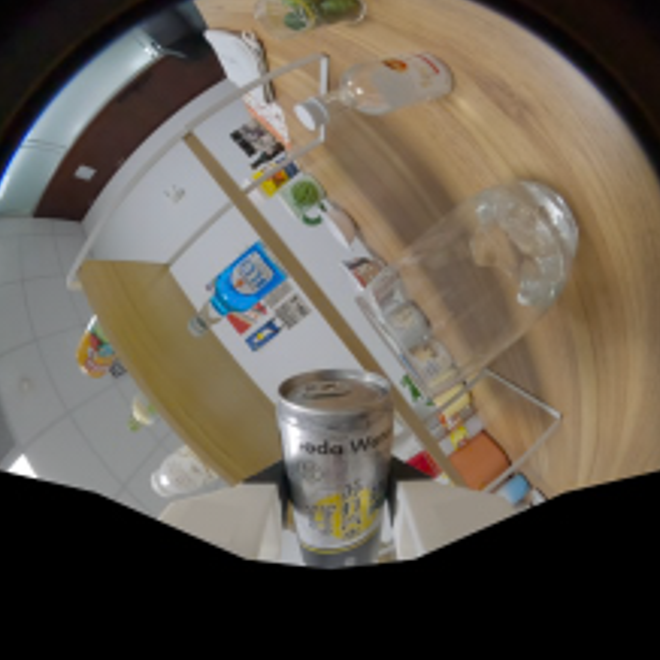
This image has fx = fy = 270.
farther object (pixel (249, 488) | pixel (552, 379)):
pixel (552, 379)
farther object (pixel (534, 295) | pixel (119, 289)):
pixel (119, 289)
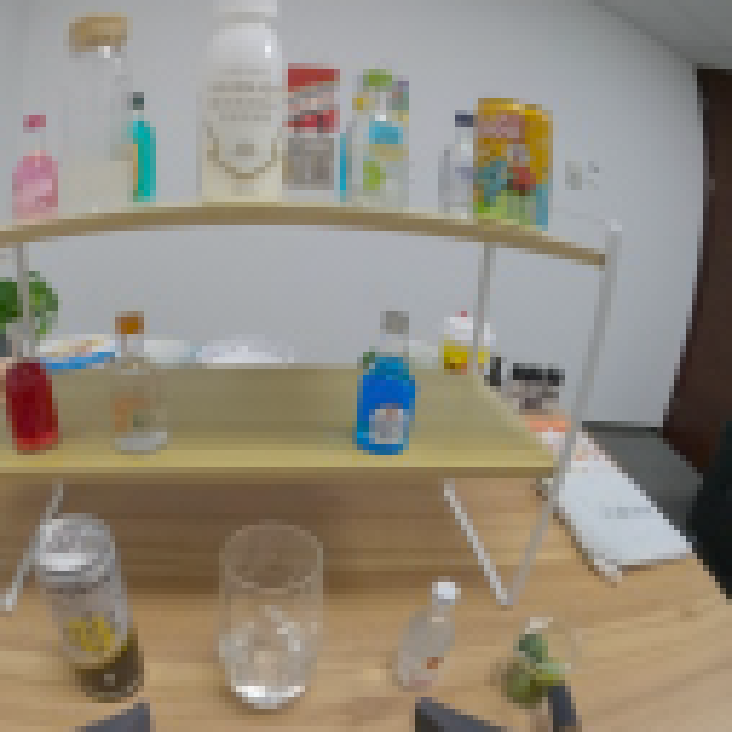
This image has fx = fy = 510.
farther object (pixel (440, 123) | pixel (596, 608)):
pixel (440, 123)
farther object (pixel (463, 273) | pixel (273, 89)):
pixel (463, 273)
